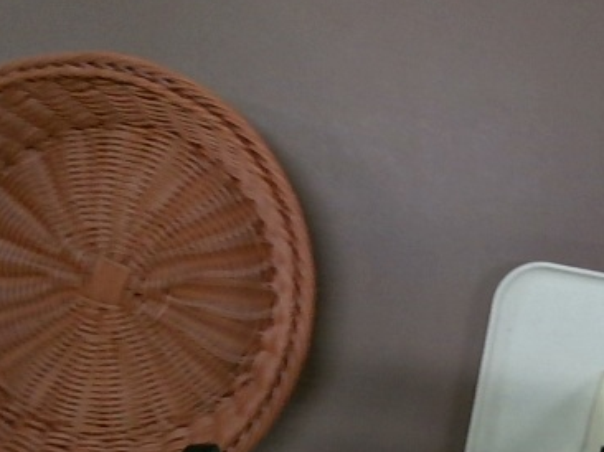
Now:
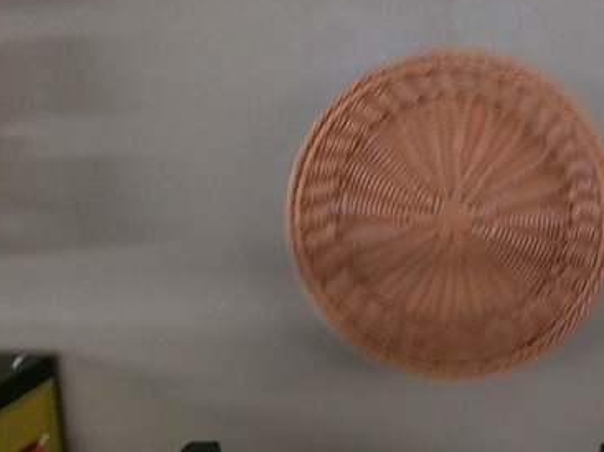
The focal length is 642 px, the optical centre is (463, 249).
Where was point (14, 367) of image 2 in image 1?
out of view
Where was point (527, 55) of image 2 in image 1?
[257, 95]
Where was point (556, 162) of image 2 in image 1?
[262, 237]
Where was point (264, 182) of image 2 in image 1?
out of view
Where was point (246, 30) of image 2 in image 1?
out of view
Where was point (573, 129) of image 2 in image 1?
[267, 189]
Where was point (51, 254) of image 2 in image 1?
out of view
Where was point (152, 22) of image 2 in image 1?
out of view
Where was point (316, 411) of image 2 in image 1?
out of view
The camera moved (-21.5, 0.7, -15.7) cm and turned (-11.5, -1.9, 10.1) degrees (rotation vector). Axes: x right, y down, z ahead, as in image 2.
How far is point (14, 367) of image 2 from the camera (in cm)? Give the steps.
In image 1: out of view, so can't triangulate
Depth ≈ 60.2 cm
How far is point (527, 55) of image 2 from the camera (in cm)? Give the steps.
In image 1: (257, 95)
Lens distortion: small
Corrected for the turn = (257, 95) rotated by (11.5, 1.9, -10.1) degrees = (231, -7)
Disparity in x = 231 - 527 = -296 px
Pixels from centre = 231 - 463 = -232 px
Depth = (focal length × move right - pixels from centre × move ahead) / disparity = (642 × (-21.5) - (-232) × (-15.7)) / (-296) = (-13803 - 3642.4) / (-296) = -17445.4 / (-296) = 58.9 cm
